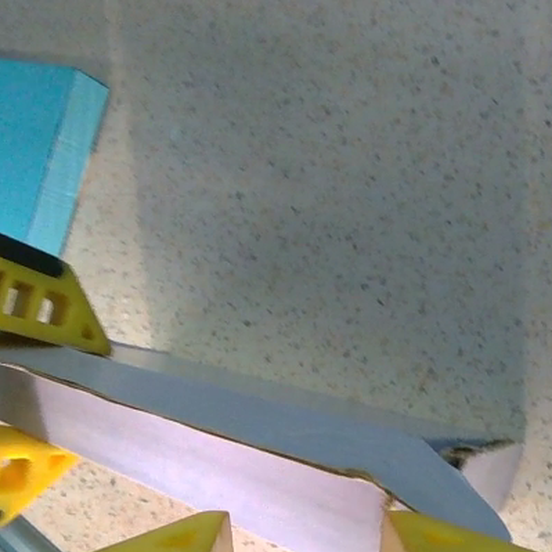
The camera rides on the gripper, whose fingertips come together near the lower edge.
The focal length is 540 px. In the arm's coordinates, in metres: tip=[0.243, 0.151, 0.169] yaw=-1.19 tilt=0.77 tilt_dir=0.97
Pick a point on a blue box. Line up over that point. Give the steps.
Blue box: at (6, 130)
Going straight down, the gripper lands at: (342, 524)
Error right in the image ≈ -0.305 m
Error up in the image ≈ 0.226 m
Image right, in the arm's axes = (cos(yaw), sin(yaw)) = (cos(-1.19), sin(-1.19)) = (0.372, -0.928)
Image up, in the arm's axes = (-sin(yaw), cos(yaw)) = (0.928, 0.372)
Move = error right × image right + error up × image up = -0.305 × (0.372, -0.928) + 0.226 × (0.928, 0.372) = (0.096, 0.367) m
New position = tip + move = (0.243, 0.151) + (0.096, 0.367) = (0.339, 0.518) m
Distance to move = √(0.096² + 0.367²) = 0.379 m
Already lined up (within 0.02 m)? 0.379 ≥ 0.02, so no
